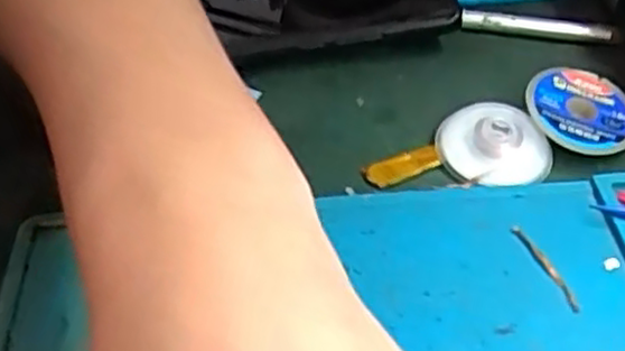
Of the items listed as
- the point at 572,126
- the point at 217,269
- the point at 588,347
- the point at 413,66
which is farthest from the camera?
the point at 413,66

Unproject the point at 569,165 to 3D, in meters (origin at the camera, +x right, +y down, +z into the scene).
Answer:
(0.100, -0.004, 0.307)

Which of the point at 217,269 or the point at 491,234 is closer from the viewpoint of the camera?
the point at 217,269

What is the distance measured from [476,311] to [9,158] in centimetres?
17.7

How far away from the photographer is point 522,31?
14.71 inches

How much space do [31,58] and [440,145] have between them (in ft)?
0.530

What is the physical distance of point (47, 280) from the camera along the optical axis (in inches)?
10.42

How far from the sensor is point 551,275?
0.873 ft

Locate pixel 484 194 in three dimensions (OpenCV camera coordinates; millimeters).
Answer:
(64, 7, 297)

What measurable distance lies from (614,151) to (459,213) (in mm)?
72

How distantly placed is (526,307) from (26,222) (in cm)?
17.1

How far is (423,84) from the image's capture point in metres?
0.342

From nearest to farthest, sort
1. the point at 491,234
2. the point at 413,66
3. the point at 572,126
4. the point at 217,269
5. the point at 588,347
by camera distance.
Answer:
the point at 217,269 → the point at 588,347 → the point at 491,234 → the point at 572,126 → the point at 413,66

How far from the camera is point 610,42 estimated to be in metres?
0.368

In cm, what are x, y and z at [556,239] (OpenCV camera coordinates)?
(8.6, 2.3, 28.0)

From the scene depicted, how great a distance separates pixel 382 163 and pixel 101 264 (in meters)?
0.160

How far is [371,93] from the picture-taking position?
1.128 ft

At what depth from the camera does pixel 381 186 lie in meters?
0.304

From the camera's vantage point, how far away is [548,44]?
0.370 m

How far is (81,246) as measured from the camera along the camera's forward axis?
0.557 feet

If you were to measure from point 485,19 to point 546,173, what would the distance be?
0.100 metres

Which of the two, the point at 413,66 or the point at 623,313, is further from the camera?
the point at 413,66

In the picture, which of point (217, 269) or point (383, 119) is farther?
point (383, 119)
